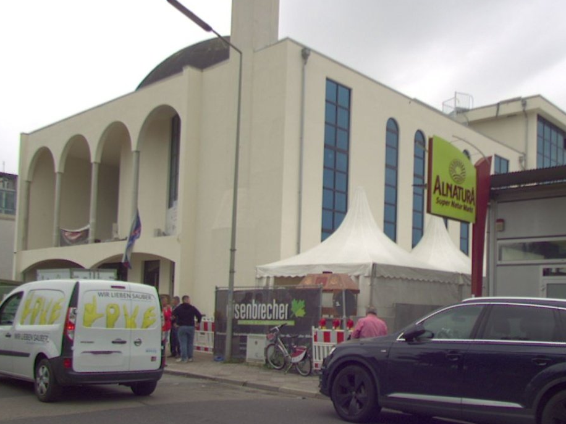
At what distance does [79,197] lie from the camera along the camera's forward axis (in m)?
42.7

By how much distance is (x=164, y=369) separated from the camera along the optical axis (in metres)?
8.97

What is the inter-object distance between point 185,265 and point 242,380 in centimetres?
1467

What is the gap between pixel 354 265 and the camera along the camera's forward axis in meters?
18.3

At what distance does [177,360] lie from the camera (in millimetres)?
9188

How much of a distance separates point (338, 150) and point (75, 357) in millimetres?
19764

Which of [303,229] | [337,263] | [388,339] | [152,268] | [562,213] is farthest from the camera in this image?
[152,268]

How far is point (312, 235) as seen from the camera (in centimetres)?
2504

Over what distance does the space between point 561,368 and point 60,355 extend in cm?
631

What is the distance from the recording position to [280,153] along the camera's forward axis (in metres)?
24.4

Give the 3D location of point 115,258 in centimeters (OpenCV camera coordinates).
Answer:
(-846, 231, 3161)

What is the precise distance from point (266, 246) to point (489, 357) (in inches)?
703

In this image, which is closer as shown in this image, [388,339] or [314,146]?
[388,339]

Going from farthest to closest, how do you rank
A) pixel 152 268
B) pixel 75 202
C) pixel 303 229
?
pixel 75 202 → pixel 152 268 → pixel 303 229

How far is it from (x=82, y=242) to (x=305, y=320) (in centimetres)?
2279

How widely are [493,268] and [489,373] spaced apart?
10.7 meters

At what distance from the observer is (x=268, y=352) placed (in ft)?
48.6

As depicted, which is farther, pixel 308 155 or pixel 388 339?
pixel 308 155

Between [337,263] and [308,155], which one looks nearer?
[337,263]

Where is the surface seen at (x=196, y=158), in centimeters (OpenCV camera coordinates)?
(-383, -226, 2813)

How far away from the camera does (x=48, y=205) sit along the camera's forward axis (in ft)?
135

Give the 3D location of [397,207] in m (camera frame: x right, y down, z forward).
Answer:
(5.51, -0.22, 29.58)

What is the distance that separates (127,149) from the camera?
35273 millimetres
